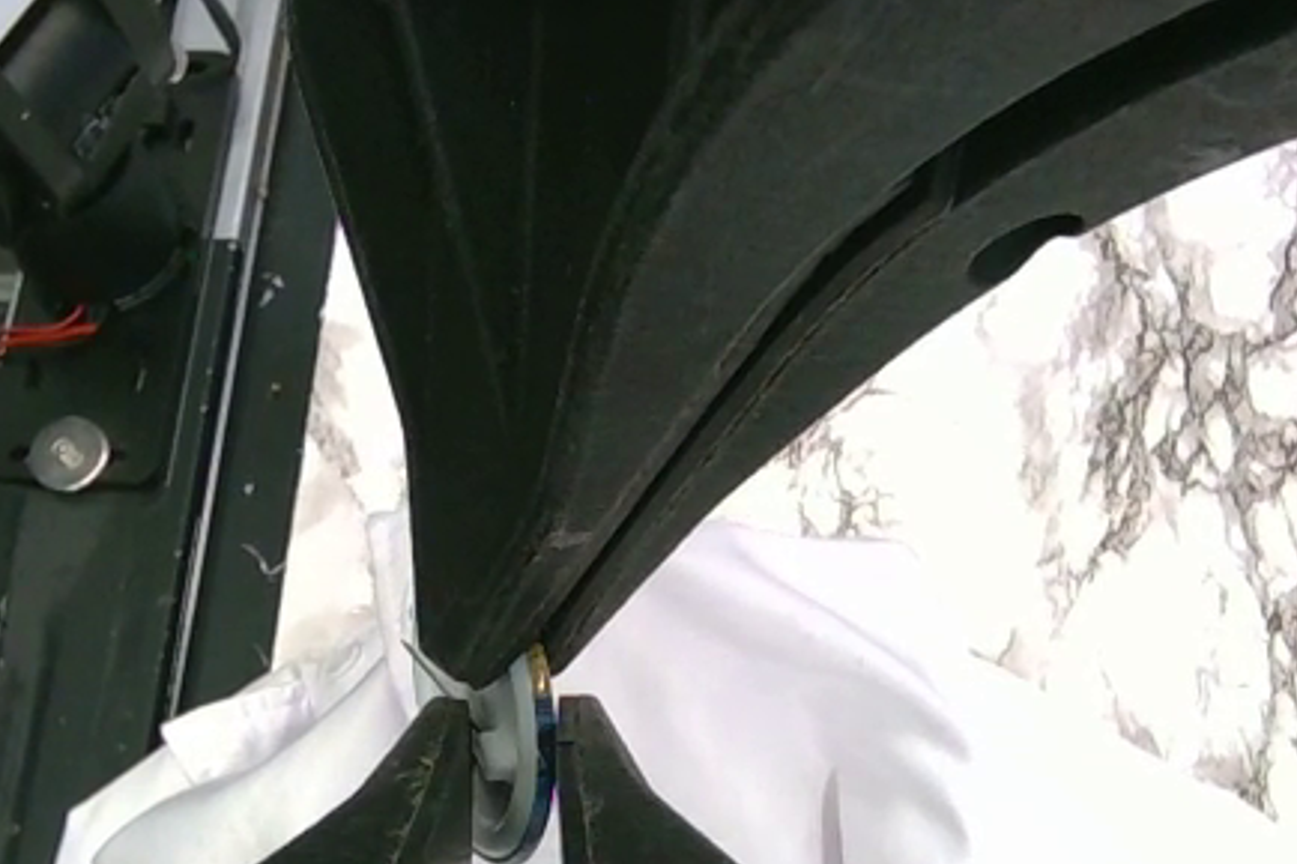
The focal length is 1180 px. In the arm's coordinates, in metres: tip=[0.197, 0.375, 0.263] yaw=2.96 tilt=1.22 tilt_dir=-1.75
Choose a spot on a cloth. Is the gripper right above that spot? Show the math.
Cloth: pixel (790, 689)
Going straight down, the gripper lands at: (515, 723)
Offset right in the image ≈ 0.061 m
Offset up in the image ≈ 0.041 m
Image right, in the arm's axes = (cos(yaw), sin(yaw)) = (cos(2.96), sin(2.96)) = (-0.984, 0.181)
Image up, in the arm's axes = (-sin(yaw), cos(yaw)) = (-0.181, -0.984)
Move = offset right × image right + offset up × image up = 0.061 × (-0.984, 0.181) + 0.041 × (-0.181, -0.984) = (-0.067, -0.029) m
Target = tip + move = (0.197, 0.375) + (-0.067, -0.029) = (0.130, 0.346) m
Length of the move = √((-0.067)² + (-0.029)²) = 0.073 m
Lined up (within 0.02 m)? 0.073 ≥ 0.02, so no
